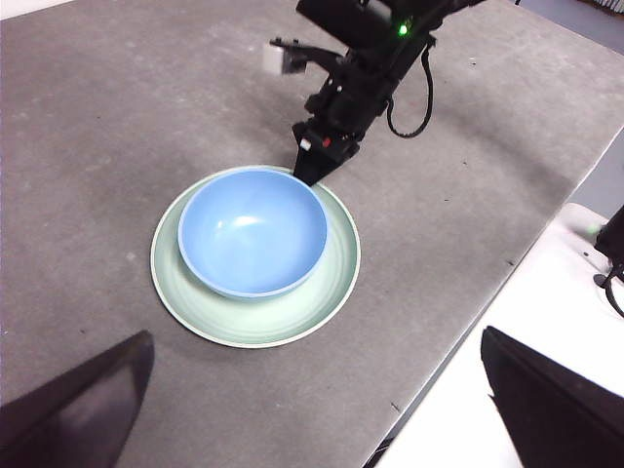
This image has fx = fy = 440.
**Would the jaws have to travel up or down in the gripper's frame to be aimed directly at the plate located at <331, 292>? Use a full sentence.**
In the tool frame, pointing straight at the plate located at <331, 292> requires the gripper to move down.

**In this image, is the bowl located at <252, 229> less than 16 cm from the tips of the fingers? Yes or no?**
no

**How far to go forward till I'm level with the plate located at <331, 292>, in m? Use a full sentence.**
In the gripper's forward direction, the gap from the tips to the plate located at <331, 292> measures 0.286 m.

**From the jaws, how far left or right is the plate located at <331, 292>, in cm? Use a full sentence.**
Taken left-right from the claw, the plate located at <331, 292> is located 1.1 cm to the right.

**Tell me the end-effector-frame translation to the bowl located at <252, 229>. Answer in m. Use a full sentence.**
Measured from the fingertips in the end effector's frame, the bowl located at <252, 229> lies 0.073 m to the left, 0.089 m down and 0.339 m forward.

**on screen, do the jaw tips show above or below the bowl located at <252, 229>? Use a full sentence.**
The jaw tips appear below the bowl located at <252, 229> in the shot.

